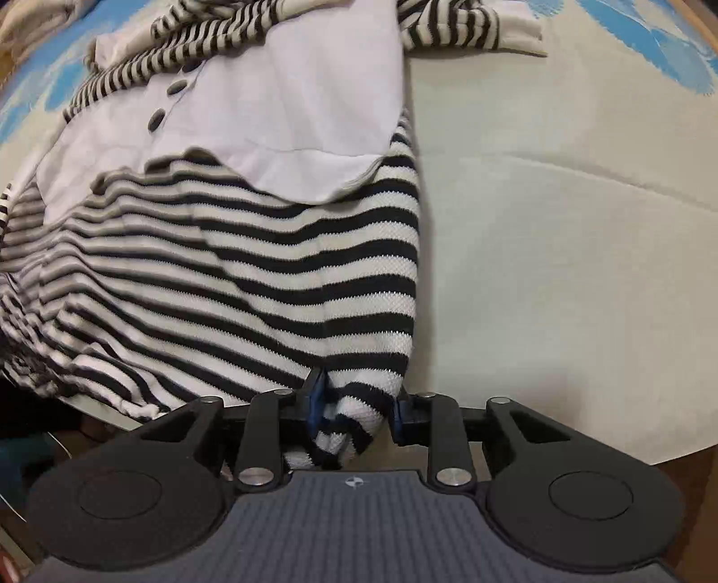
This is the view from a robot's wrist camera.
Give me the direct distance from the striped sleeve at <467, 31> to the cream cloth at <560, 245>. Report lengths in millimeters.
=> approx. 184 millimeters
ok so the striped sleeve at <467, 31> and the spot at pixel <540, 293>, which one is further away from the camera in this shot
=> the striped sleeve at <467, 31>
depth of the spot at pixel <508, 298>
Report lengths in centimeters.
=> approx. 16.0 centimeters
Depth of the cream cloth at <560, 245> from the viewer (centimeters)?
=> approx. 16.3 centimeters
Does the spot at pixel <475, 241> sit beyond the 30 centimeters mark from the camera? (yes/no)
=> no
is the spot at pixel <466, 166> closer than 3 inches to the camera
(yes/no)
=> no
